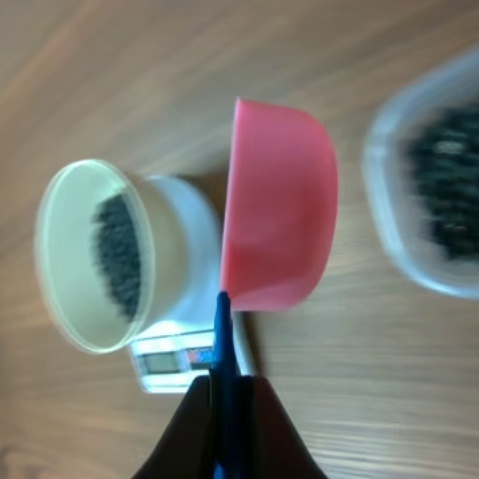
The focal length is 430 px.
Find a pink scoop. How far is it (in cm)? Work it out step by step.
Pixel: (284, 177)
Edge pixels: (272, 310), (290, 108)
Apparent span = sqrt((290 - 272)^2 + (310 - 108)^2) = 203 px
Real span: about 6.3 cm
Distance from the camera = focal length * real span / apparent span = 430 * 6.3 / 203 = 13.3 cm
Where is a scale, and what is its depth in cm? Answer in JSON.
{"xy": [172, 351], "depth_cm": 44.0}
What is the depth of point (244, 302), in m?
0.129
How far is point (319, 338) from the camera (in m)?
0.355
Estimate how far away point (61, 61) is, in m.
0.567
